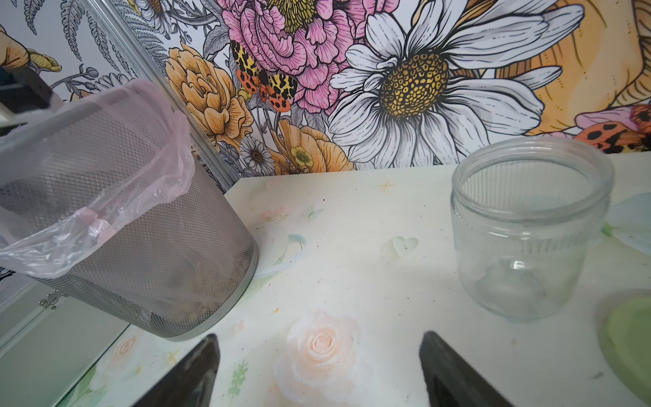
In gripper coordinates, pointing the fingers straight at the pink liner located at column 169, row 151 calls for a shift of 18.1 cm to the left and 2.8 cm up.
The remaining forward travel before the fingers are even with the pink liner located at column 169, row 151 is 20.9 cm.
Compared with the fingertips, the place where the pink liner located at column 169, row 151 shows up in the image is higher.
